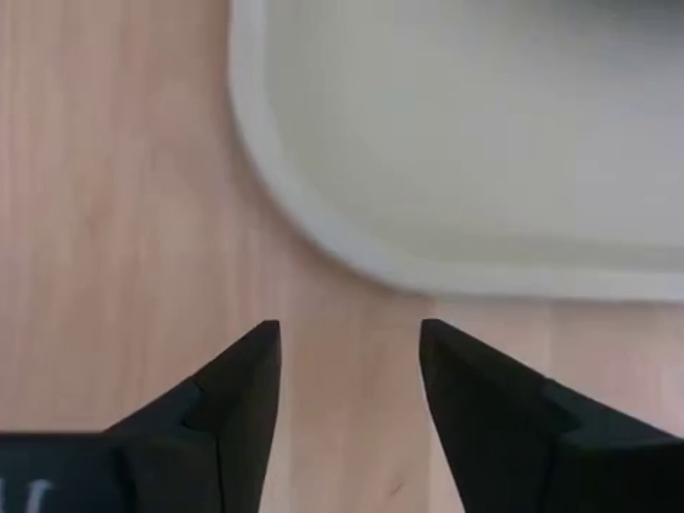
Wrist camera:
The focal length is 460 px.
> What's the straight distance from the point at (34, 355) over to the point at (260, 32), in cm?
12.2
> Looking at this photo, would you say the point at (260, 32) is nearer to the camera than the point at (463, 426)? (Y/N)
N
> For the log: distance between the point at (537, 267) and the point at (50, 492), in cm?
16.1
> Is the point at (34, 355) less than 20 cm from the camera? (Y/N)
Y
